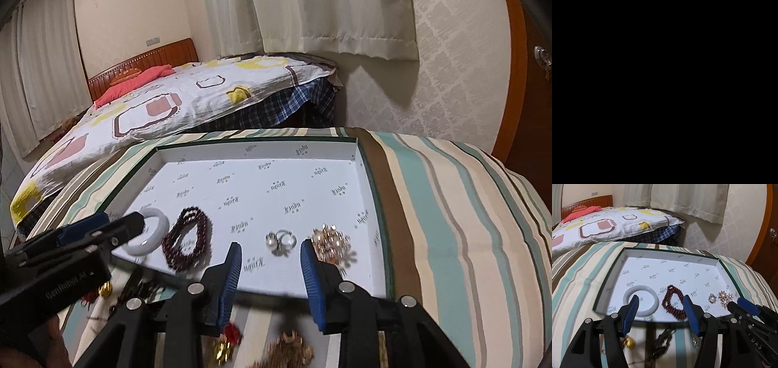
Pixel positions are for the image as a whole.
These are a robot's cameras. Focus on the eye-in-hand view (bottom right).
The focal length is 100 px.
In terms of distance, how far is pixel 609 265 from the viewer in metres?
0.244

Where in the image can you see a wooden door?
[769, 238]

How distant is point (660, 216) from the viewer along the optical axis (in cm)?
73.3

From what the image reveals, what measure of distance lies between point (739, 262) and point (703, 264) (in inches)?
13.83

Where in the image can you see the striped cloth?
(576,281)

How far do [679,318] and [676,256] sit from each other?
19.2 cm

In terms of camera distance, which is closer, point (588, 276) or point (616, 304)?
point (616, 304)

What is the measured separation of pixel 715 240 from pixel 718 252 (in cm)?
11.9

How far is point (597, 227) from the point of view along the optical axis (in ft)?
1.434

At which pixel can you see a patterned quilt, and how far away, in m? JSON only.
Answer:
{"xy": [602, 224], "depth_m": 0.469}

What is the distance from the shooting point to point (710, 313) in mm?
185

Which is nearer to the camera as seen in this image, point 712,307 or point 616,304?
point 616,304

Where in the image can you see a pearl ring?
[712, 298]

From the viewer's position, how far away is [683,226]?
870 millimetres

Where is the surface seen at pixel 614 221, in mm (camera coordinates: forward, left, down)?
(531, 361, -391)

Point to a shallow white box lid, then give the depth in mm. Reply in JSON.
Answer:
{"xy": [692, 257], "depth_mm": 301}

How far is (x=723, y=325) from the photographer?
0.215ft

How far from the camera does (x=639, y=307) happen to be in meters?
0.174

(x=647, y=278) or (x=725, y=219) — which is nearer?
(x=647, y=278)

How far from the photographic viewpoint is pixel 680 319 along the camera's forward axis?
16.5 cm

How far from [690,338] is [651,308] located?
3.66 inches

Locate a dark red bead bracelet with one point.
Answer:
[673,291]

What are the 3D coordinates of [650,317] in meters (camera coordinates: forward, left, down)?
(0.163, 0.027, 0.076)
